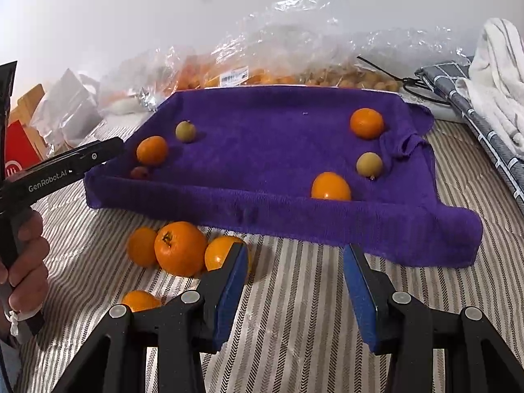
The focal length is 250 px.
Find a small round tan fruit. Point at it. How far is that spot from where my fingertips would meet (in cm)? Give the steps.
Where the fingertips would meet: at (297, 253), depth ≈ 12.9 cm
Small round tan fruit: at (368, 164), depth ≈ 22.1 cm
Forward = object depth - fingertip depth = 22.1 - 12.9 = 9.2 cm
Right of the fingertips ≈ 6.5 cm
Down from the fingertips ≈ -5.5 cm
Total distance = sqrt(forward^2 + right^2 + down^2) = sqrt(9.2^2 + 6.5^2 + (-5.5)^2) = 12.5 cm
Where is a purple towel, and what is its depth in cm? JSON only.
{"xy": [264, 142], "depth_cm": 28.5}
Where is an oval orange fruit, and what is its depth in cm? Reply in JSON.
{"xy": [180, 245], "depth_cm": 15.9}
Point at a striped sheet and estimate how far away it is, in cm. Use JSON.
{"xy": [296, 370], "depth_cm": 12.1}
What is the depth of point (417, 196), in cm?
17.4
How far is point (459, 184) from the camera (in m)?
0.225
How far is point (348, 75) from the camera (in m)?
0.366
